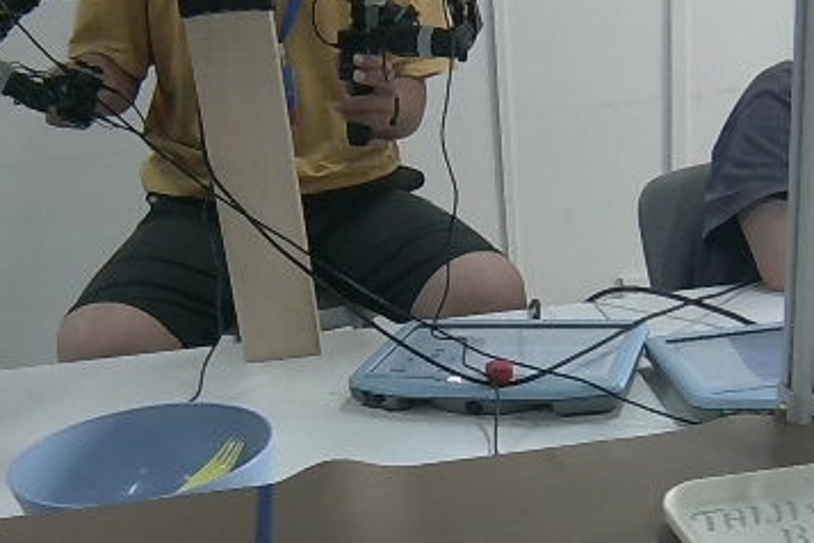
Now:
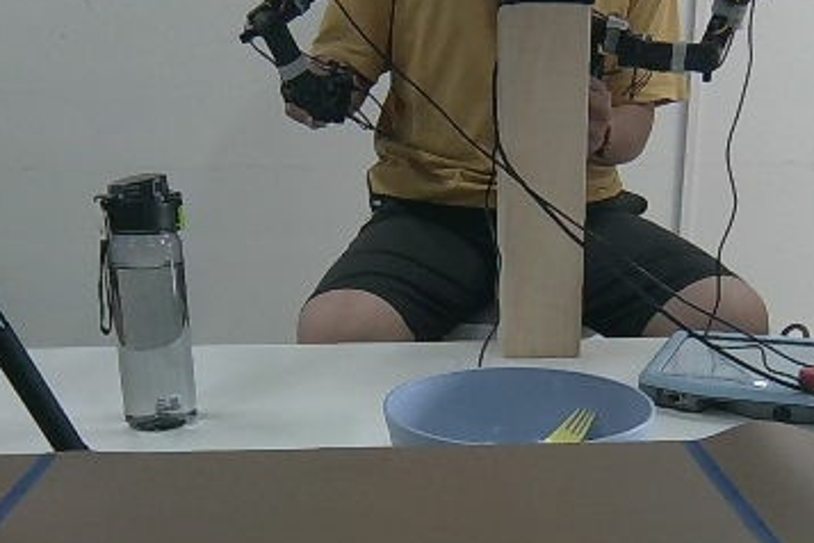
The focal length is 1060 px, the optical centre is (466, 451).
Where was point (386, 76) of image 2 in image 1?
[152, 70]
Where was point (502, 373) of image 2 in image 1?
[157, 411]
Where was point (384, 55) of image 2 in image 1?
[145, 51]
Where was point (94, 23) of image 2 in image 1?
out of view
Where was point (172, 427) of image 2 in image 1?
out of view
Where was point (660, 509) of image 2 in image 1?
out of view
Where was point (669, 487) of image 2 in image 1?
out of view
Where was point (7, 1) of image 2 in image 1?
out of view
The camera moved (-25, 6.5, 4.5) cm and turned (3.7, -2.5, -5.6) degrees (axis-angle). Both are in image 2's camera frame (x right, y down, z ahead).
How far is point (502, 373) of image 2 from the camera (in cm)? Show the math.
In image 1: (157, 411)
Lens distortion: small
Without the rotation = (157, 411) rotated by (-3.7, 2.5, 5.6) degrees = (209, 452)
Disparity in x = 209 - 502 = -293 px
Pixels from centre = 209 - 466 = -257 px
Depth = (focal length * move right - pixels from centre * move ahead) / disparity = (1060 * (-25) - (-257) * 4.5) / (-293) = (-26500 - (-1156.5)) / (-293) = -25343.5 / (-293) = 86.5 cm
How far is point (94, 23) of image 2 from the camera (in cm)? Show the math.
In image 1: out of view, so can't triangulate
Depth by eye ~ 224.8 cm
